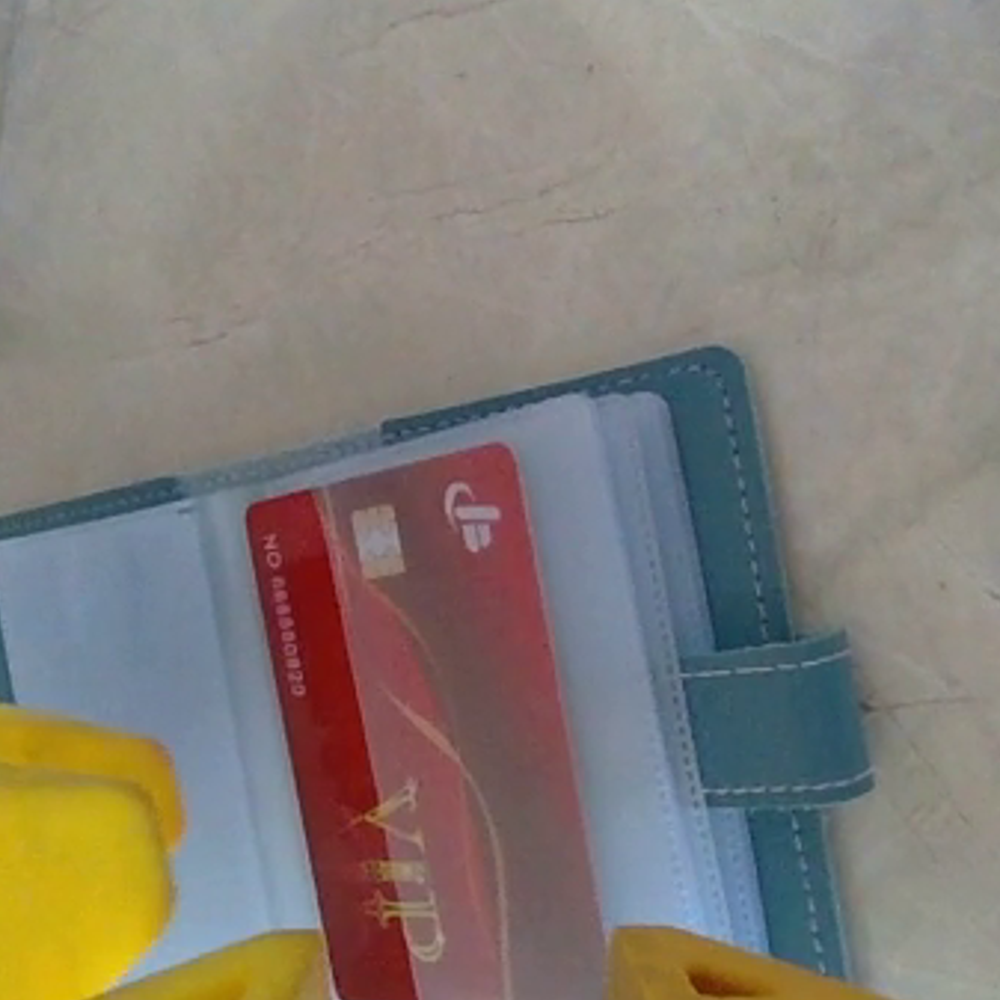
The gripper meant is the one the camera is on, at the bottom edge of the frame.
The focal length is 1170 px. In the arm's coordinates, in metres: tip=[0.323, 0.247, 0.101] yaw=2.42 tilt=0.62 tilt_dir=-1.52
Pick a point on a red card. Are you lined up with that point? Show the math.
Red card: pixel (416, 731)
Where the gripper would land if lowered vertically: (712, 787)
Error right in the picture: about -0.046 m
Error up in the picture: about 0.005 m
Picture right, in the arm's axes = (cos(yaw), sin(yaw)) = (cos(2.42), sin(2.42)) = (-0.751, 0.661)
Picture up, in the arm's axes = (-sin(yaw), cos(yaw)) = (-0.661, -0.751)
Move = error right * picture right + error up * picture up = -0.046 * (-0.751, 0.661) + 0.005 * (-0.661, -0.751) = (0.031, -0.034) m
Target = tip + move = (0.323, 0.247) + (0.031, -0.034) = (0.354, 0.213) m
Distance to move = sqrt(0.031^2 + (-0.034)^2) = 0.046 m
Lined up (within 0.02 m)? 0.046 >= 0.02, so no
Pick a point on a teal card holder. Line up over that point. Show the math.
Teal card holder: pixel (758, 583)
Where the gripper would land if lowered vertically: (712, 787)
Error right in the picture: about 0.006 m
Error up in the picture: about 0.028 m
Picture right, in the arm's axes = (cos(yaw), sin(yaw)) = (cos(2.42), sin(2.42)) = (-0.751, 0.661)
Picture up, in the arm's axes = (-sin(yaw), cos(yaw)) = (-0.661, -0.751)
Move = error right * picture right + error up * picture up = 0.006 * (-0.751, 0.661) + 0.028 * (-0.661, -0.751) = (-0.023, -0.017) m
Target = tip + move = (0.323, 0.247) + (-0.023, -0.017) = (0.300, 0.230) m
Distance to move = sqrt((-0.023)^2 + (-0.017)^2) = 0.029 m
Already lined up (within 0.02 m)? 0.029 >= 0.02, so no
